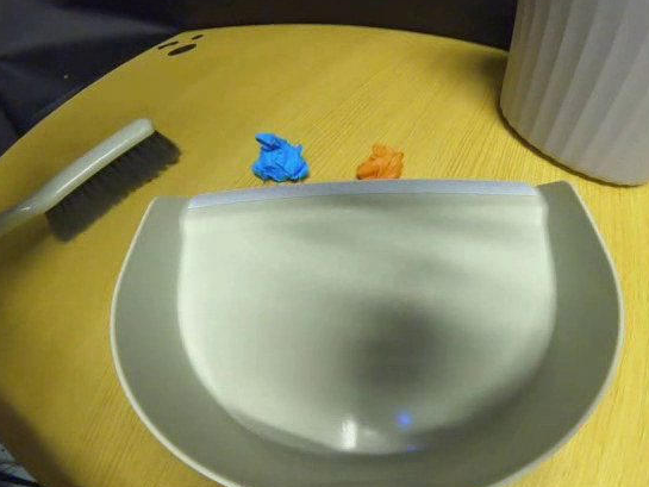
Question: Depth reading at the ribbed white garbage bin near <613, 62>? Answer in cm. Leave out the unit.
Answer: 17.6

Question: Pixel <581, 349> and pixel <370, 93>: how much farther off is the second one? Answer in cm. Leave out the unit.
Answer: 26.0

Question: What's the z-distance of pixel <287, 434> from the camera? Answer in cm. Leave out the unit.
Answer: 14.3

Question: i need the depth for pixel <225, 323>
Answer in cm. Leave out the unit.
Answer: 17.4

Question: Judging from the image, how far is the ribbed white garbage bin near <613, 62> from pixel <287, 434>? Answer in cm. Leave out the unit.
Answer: 32.2

